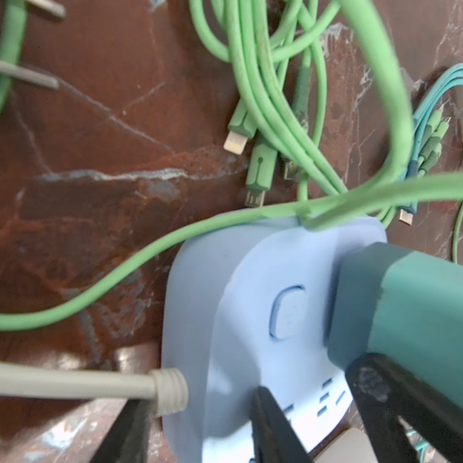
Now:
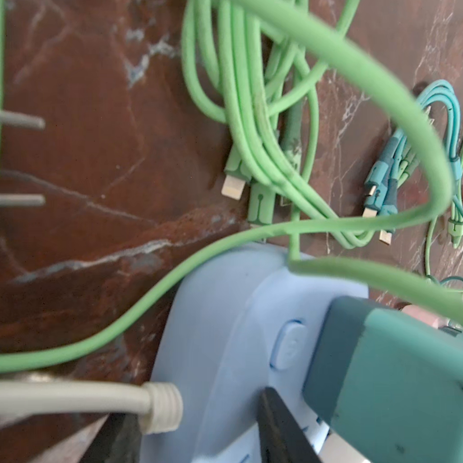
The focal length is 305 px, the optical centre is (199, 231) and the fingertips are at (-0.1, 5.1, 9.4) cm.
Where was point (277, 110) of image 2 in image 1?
[283, 58]
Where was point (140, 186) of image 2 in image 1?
[159, 110]
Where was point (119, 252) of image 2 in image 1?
[137, 172]
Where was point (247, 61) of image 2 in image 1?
out of view
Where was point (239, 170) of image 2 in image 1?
[243, 125]
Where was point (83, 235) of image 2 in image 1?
[104, 147]
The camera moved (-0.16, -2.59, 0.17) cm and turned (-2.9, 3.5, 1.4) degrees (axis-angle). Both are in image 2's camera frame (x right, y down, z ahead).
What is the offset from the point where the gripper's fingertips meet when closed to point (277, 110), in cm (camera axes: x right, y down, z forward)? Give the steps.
Same point in image 1: (283, 58)
Lens distortion: small
Without the rotation = (283, 58) rotated by (2.9, -3.5, -1.4) degrees = (261, 38)
Disparity in y = 38 - 110 = -72 px
Pixels from centre = 38 - 231 = -193 px
Depth = (focal length * move down - pixels from centre * move ahead) / disparity = (305 * (-2.59) - (-193) * 0.17) / (-72) = (-789.95 - (-32.81)) / (-72) = -757.14 / (-72) = 10.5 cm
Right of the camera ≈ 2.7 cm
Down from the camera ≈ -3.9 cm
Offset = (right, down, depth) - fingertips = (2.7, -3.9, 10.5) - (-0.1, 5.1, 9.4) = (2.8, -9.0, 1.1) cm
Between the fingers? no
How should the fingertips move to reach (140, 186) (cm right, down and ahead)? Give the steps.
Same point in image 1: (159, 110)
Lens distortion: small
Without the rotation = (159, 110) rotated by (2.9, -3.5, -1.4) degrees = (136, 92)
Disparity in y = 92 - 186 = -94 px
Pixels from centre = 92 - 231 = -139 px
Depth = (focal length * move down - pixels from centre * move ahead) / disparity = (305 * (-2.59) - (-139) * 0.17) / (-94) = (-789.95 - (-23.63)) / (-94) = -766.32 / (-94) = 8.2 cm
Right of the camera = (x - centre x) * depth / focal length = (140 - 199) * 8.2 / 305 = -1.6 cm
Down from the camera = (y - centre y) * depth / focal length = (186 - 231) * 8.2 / 305 = -1.2 cm
Offset = (right, down, depth) - fingertips = (-1.6, -1.2, 8.2) - (-0.1, 5.1, 9.4) = (-1.5, -6.3, -1.2) cm
Between the fingers? no
